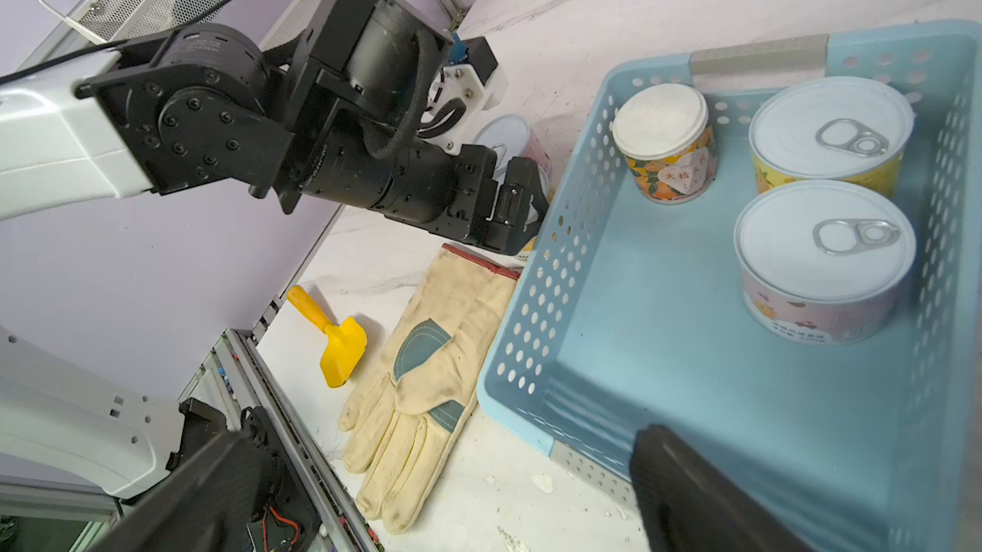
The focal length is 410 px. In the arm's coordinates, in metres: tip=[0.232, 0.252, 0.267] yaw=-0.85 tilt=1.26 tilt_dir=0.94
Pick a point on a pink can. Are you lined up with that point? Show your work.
Pink can: pixel (825, 240)
Going straight down, the gripper lands at: (674, 549)
Error right in the picture ≈ 0.136 m
Error up in the picture ≈ 0.120 m
Picture right, in the arm's axes = (cos(yaw), sin(yaw)) = (cos(-0.85), sin(-0.85)) = (0.660, -0.751)
Picture up, in the arm's axes = (-sin(yaw), cos(yaw)) = (0.751, 0.660)
Move = error right × picture right + error up × picture up = 0.136 × (0.660, -0.751) + 0.120 × (0.751, 0.660) = (0.180, -0.023) m
Goal = tip + move = (0.232, 0.252) + (0.180, -0.023) = (0.412, 0.229) m
Length of the move = √(0.180² + (-0.023)²) = 0.181 m
Lined up (within 0.02 m)? 0.181 ≥ 0.02, so no
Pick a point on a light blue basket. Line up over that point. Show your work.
Light blue basket: pixel (832, 428)
Going straight down, the gripper lands at: (674, 549)
Error right in the picture ≈ 0.103 m
Error up in the picture ≈ 0.048 m
Picture right, in the arm's axes = (cos(yaw), sin(yaw)) = (cos(-0.85), sin(-0.85)) = (0.660, -0.751)
Picture up, in the arm's axes = (-sin(yaw), cos(yaw)) = (0.751, 0.660)
Move = error right × picture right + error up × picture up = 0.103 × (0.660, -0.751) + 0.048 × (0.751, 0.660) = (0.104, -0.046) m
Goal = tip + move = (0.232, 0.252) + (0.104, -0.046) = (0.336, 0.206) m
Length of the move = √(0.104² + (-0.046)²) = 0.114 m
Lined up to begin with (within 0.02 m)? 0.114 ≥ 0.02, so no
